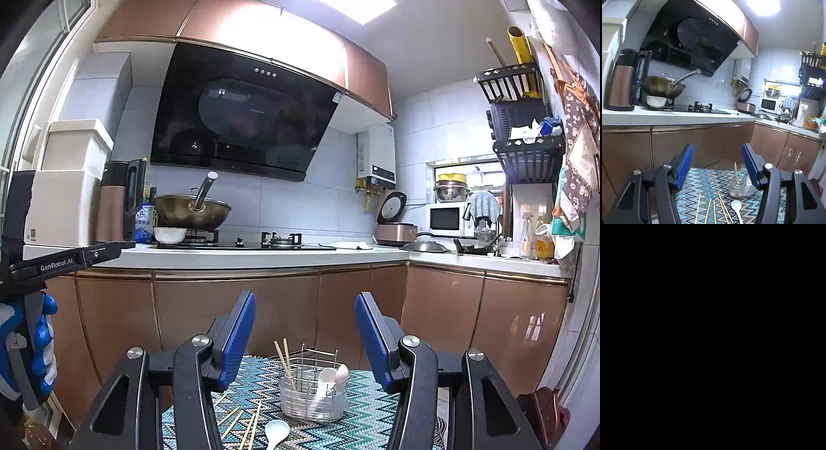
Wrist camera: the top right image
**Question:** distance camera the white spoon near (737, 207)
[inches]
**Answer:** Approximately 12.8 in.

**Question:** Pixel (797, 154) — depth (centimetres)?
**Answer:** It's about 88.5 cm away.

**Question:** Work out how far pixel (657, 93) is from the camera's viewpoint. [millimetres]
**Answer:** Pixel (657, 93) sits about 588 mm away.

